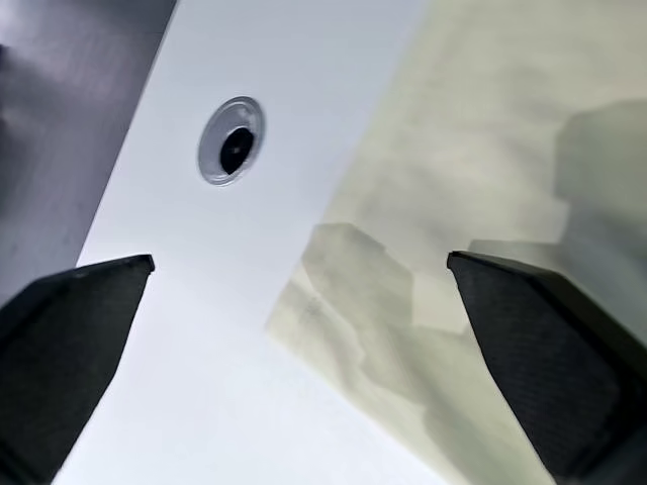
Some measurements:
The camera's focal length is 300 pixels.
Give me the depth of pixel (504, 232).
0.120 m

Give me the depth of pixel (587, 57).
0.113 m

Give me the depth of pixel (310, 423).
0.154 m

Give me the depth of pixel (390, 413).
0.133 m

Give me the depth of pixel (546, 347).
0.062 m

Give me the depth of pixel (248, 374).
0.185 m

